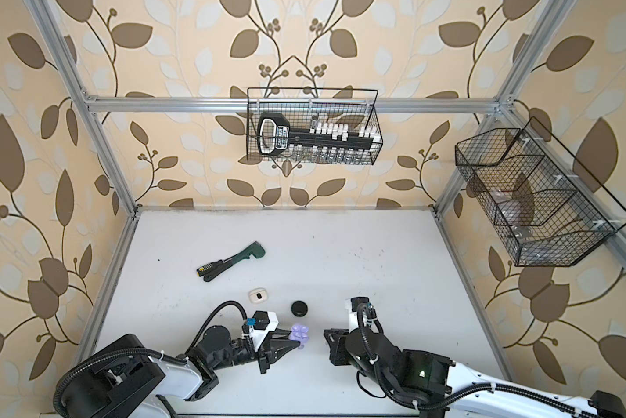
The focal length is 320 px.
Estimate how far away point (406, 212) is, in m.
1.210
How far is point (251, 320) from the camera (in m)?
0.666
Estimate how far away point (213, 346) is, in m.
0.642
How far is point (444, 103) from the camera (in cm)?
92.3
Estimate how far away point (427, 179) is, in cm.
115.5
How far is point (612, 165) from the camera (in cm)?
63.8
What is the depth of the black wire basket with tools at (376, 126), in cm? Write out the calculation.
Physical size ≈ 19.9 cm
Edges: (375, 164), (378, 89)
Size in the image = sqrt((378 - 375)^2 + (164 - 89)^2) = 75 px
Depth = focal length * physical size / size in the image = 320 * 19.9 / 75 = 84.9 cm
